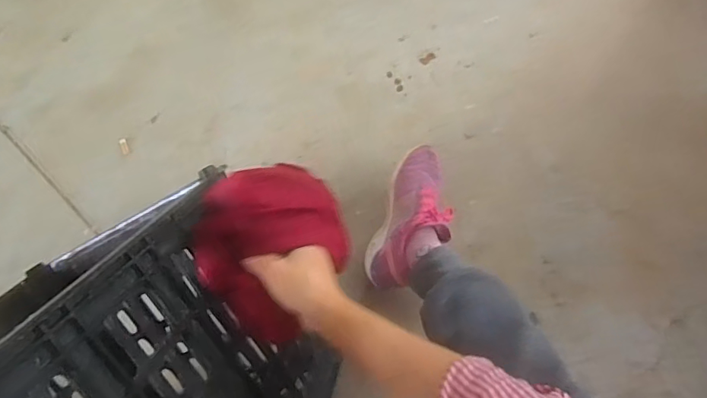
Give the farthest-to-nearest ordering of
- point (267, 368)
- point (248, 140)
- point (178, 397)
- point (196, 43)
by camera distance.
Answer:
point (196, 43)
point (248, 140)
point (267, 368)
point (178, 397)

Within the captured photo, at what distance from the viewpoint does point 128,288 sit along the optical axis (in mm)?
419

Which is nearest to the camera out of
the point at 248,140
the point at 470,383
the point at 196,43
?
the point at 470,383

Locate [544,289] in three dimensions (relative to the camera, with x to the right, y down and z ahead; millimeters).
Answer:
(308, 145, 837)

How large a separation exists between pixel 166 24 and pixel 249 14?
18.3 centimetres

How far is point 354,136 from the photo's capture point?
0.980m

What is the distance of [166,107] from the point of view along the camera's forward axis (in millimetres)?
1042

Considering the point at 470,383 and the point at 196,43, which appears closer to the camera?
the point at 470,383

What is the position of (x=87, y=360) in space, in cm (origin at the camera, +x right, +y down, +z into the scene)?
(-18.6, 11.3, 36.5)

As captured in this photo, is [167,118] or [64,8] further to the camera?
[64,8]

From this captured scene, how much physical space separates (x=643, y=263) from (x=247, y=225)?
67.5 centimetres

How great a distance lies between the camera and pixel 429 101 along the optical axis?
1.007 metres

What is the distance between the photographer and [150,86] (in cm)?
106.6

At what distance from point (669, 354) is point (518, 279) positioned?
0.779 feet

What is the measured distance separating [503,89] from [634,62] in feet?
0.853

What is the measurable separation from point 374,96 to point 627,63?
0.497 meters

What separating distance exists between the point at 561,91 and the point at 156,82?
81.0 cm

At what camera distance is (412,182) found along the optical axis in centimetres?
81.8

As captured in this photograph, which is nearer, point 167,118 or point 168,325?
point 168,325

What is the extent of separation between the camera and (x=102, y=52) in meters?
1.107

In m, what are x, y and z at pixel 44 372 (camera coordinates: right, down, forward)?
(-0.198, 0.112, 0.334)

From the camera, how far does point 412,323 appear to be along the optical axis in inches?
31.14

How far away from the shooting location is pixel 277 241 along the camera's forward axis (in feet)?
1.606
